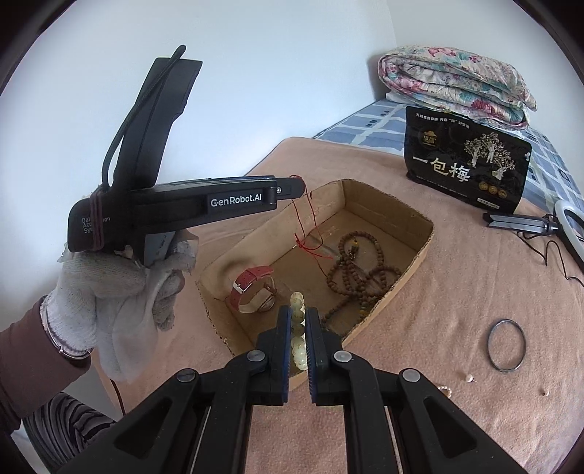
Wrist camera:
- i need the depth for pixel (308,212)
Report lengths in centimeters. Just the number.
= 32.6
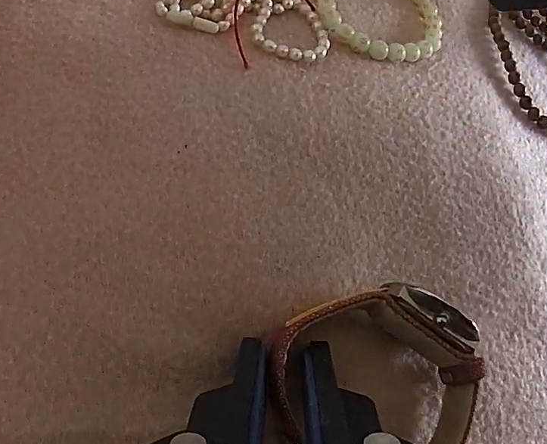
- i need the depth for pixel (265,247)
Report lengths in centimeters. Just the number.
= 13.0
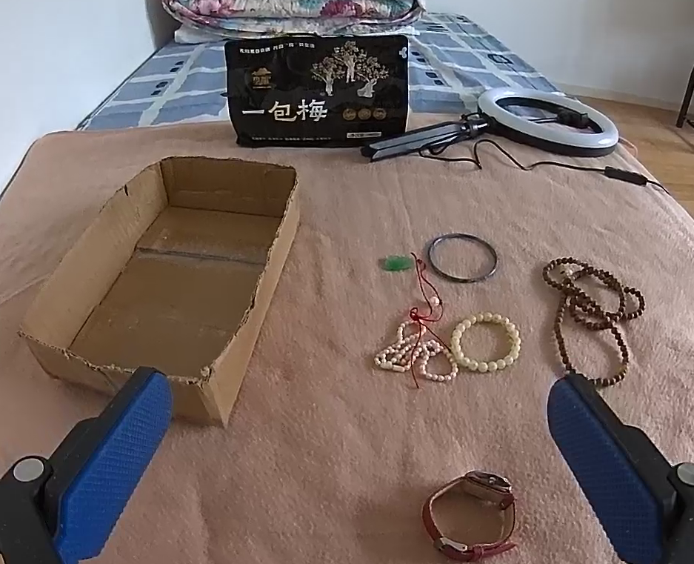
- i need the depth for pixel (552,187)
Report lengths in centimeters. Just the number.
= 54.5
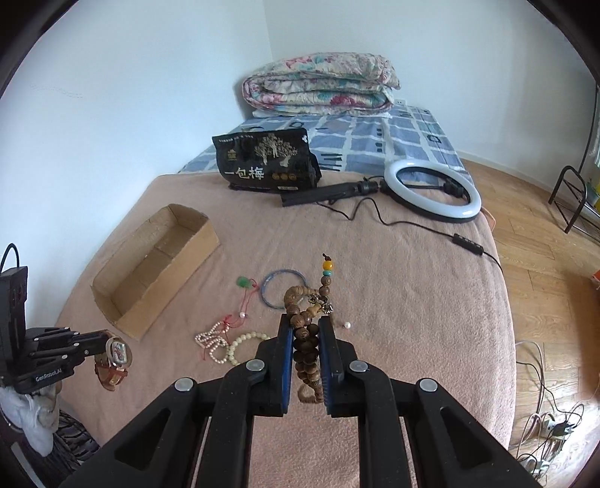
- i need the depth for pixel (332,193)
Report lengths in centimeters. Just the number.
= 46.2
